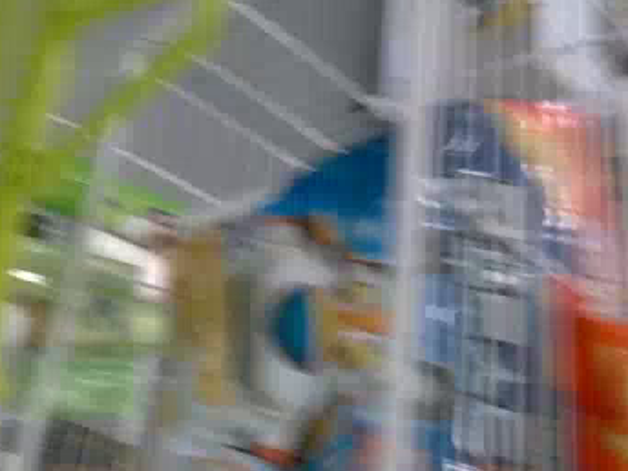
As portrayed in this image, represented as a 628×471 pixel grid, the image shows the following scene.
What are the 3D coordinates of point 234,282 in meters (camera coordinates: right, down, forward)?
(-0.056, 0.032, 0.497)

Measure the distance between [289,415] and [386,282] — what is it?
0.334 feet

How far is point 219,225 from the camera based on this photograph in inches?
21.07

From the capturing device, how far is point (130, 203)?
2.573ft

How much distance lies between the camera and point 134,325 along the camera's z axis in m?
0.772

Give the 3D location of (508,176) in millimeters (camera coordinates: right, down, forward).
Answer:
(116, -37, 450)

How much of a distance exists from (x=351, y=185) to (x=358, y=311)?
0.089 metres

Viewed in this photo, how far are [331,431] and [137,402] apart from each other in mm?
387

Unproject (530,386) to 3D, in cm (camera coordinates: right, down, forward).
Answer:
(12.0, 8.4, 42.7)

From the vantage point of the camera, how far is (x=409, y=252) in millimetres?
285

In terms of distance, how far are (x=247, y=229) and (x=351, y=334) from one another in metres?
0.114

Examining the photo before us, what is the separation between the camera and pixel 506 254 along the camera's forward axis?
442 mm

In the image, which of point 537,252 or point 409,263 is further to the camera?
point 537,252

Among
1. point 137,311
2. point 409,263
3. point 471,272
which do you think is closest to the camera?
point 409,263

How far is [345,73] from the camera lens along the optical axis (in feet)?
6.316

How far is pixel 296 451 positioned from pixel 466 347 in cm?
12.0

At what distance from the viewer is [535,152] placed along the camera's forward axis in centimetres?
46.0

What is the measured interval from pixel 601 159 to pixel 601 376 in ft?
0.595

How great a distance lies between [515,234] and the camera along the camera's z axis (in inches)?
17.51

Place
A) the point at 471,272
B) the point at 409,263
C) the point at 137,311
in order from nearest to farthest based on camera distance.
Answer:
the point at 409,263 → the point at 471,272 → the point at 137,311

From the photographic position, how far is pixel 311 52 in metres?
1.831

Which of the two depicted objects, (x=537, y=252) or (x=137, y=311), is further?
(x=137, y=311)
